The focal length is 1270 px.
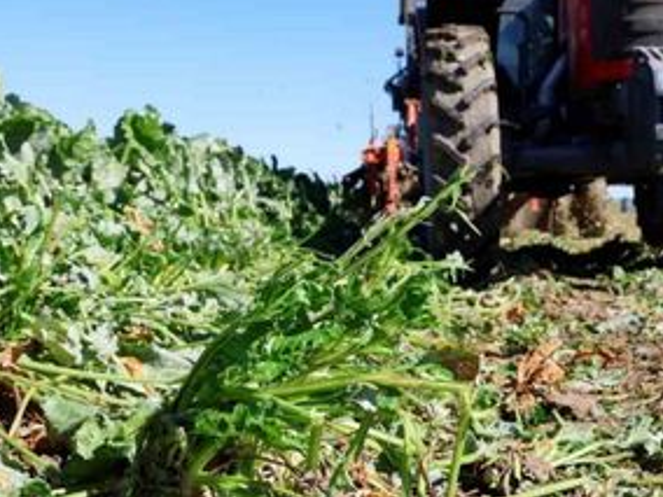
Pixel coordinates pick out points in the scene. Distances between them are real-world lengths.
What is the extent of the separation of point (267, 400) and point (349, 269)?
32 centimetres

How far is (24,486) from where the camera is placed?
2.19 meters

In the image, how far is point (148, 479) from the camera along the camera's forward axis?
206 centimetres

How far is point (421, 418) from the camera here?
2.69 meters

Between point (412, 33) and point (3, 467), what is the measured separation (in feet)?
27.0

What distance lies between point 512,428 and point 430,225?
3305mm

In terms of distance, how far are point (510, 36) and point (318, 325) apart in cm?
583

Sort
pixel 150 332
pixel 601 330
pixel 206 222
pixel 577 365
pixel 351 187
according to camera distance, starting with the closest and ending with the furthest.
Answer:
pixel 150 332 < pixel 577 365 < pixel 601 330 < pixel 206 222 < pixel 351 187

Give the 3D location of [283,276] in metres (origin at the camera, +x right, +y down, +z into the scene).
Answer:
(-0.08, 0.05, 2.16)

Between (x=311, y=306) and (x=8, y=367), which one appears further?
(x=8, y=367)

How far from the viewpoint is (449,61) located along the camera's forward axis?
20.6 ft

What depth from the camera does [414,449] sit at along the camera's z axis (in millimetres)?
1913

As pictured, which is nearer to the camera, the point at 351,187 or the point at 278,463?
the point at 278,463

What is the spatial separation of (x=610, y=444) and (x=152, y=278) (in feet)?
5.33

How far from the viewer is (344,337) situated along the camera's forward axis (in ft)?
6.45

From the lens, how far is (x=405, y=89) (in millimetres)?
9998

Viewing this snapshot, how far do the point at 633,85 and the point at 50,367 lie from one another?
4.34m

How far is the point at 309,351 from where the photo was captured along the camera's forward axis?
201 cm

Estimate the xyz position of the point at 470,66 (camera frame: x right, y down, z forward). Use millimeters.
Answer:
(695, -910, 6295)

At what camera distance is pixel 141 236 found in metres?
4.07

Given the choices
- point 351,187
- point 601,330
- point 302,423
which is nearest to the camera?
point 302,423

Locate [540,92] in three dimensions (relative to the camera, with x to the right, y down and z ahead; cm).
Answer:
(122, -91, 731)
